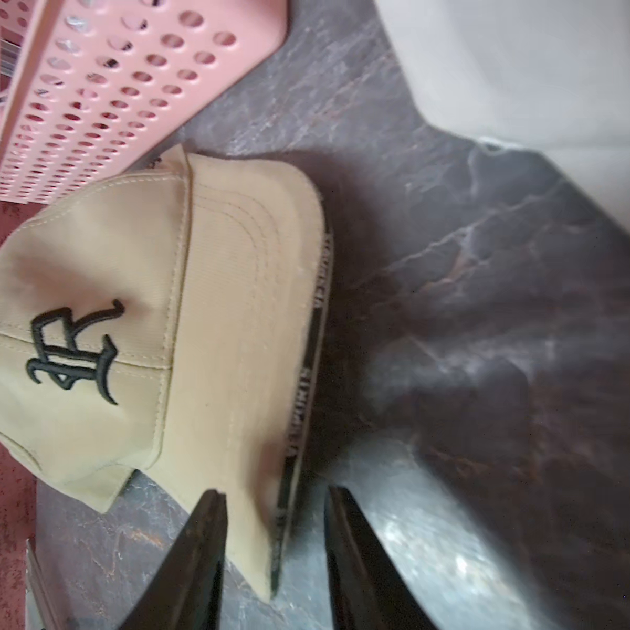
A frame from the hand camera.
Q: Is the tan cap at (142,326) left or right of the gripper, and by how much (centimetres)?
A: Left 5.7 centimetres.
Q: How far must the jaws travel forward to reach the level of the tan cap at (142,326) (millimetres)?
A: 72 millimetres.
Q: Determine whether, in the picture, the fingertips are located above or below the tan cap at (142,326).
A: Below.
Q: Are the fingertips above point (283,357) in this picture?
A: No.
